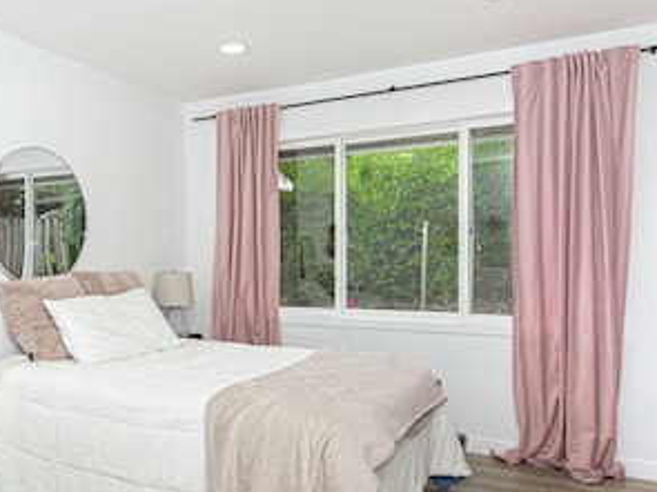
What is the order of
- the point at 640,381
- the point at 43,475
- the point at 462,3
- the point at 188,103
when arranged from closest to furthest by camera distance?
the point at 43,475, the point at 462,3, the point at 640,381, the point at 188,103

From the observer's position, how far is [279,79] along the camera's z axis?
14.6 ft

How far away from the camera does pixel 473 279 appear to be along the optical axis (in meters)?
4.30

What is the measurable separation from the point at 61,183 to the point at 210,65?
49.0 inches

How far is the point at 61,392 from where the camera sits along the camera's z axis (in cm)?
267

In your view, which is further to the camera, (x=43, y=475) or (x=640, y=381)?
(x=640, y=381)

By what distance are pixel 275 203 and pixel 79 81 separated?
1601 mm

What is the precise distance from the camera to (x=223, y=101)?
4.81 metres

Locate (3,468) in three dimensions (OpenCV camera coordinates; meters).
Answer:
(-1.57, 1.08, 2.79)

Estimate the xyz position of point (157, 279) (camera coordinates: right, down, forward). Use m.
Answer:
(-1.25, 0.24, 4.36)

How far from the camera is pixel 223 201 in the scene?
4637 mm

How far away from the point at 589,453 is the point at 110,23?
3505 millimetres

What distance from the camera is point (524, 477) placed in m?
3.78

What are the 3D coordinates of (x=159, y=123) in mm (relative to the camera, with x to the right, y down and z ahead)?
(-1304, -936, 4595)

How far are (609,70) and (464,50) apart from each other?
2.54 feet

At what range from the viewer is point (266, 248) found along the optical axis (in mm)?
4537

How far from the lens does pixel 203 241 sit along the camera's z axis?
4868 mm

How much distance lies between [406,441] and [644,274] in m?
1.86

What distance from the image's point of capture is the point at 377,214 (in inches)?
179

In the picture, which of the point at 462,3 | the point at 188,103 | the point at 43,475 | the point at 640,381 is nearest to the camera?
the point at 43,475

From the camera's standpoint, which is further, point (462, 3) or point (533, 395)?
point (533, 395)

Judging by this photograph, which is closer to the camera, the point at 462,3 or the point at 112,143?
the point at 462,3

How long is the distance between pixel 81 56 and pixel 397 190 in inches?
90.0
